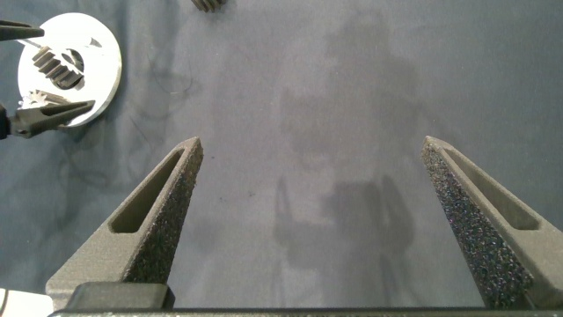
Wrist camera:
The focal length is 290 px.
Q: Find the depth of pixel 494,19.
[1] 25.9 cm
[2] 54.3 cm
A: 1
Q: From the camera's point of view, is pixel 147,254 or the disc at pixel 88,54 farther away?
[1] pixel 147,254
[2] the disc at pixel 88,54
A: 2
Q: Quick one: pixel 34,184 or pixel 269,79, which is farther out from the camera?
[1] pixel 34,184
[2] pixel 269,79
A: 1
Q: Could you estimate how far pixel 534,122 is from the camera?
[1] 47.0 cm
[2] 24.7 cm
A: 2
Q: Find the distance between pixel 195,191 and the camera.
[1] 43.7 cm
[2] 30.3 cm
A: 2
Q: Depth estimate for pixel 299,130, please.
[1] 13.9 cm
[2] 20.0 cm
[3] 41.1 cm
[4] 28.6 cm
A: 4
